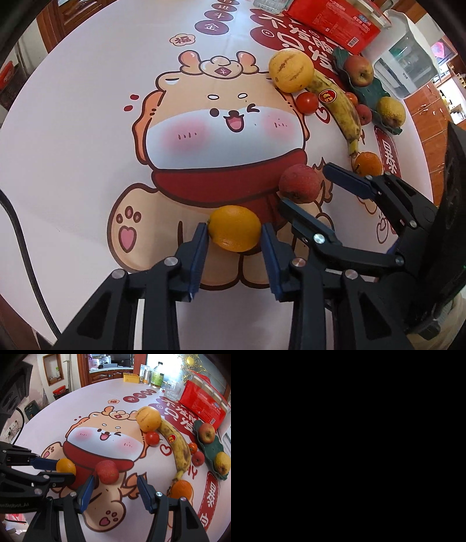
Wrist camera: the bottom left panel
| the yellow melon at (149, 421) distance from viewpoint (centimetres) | 14 |
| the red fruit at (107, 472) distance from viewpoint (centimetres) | 11 |
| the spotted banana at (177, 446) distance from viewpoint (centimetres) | 14 |
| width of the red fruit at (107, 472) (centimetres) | 3 |
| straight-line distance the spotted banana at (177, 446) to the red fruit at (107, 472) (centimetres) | 13 |
